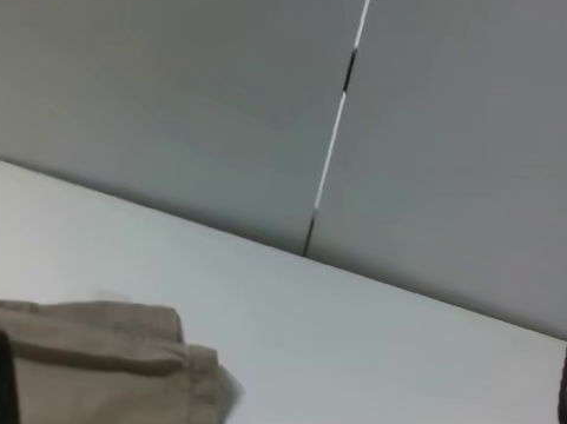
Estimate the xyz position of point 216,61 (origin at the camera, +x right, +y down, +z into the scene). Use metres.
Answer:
(-0.056, -0.126, 0.591)

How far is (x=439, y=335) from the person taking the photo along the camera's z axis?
65.5cm

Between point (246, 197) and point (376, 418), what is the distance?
0.234m

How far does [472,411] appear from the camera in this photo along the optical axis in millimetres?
603

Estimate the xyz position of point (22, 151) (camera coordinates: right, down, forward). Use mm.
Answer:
(-268, -62, 725)

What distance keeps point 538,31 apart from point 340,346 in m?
0.301

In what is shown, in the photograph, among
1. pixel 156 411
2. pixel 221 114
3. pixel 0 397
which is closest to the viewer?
pixel 0 397

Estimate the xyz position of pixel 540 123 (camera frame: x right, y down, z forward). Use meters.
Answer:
(0.195, -0.068, 0.549)

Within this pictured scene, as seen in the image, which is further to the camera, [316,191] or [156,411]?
[316,191]

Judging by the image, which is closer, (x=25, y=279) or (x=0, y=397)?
(x=0, y=397)

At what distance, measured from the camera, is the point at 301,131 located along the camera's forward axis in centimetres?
61.4

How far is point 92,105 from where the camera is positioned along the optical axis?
2.166ft

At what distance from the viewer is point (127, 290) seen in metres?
0.623

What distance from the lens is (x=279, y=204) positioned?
2.217 feet

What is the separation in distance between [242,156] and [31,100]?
0.213m

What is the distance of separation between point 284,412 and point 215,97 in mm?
270

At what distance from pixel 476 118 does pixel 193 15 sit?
0.783 ft

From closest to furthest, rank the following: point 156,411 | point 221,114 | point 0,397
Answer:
point 0,397 → point 156,411 → point 221,114

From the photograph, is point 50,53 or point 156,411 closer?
point 156,411

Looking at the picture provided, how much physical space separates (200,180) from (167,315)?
0.475 ft

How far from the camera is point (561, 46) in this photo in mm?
507

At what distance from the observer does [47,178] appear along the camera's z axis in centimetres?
70.4

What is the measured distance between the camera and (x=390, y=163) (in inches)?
23.99
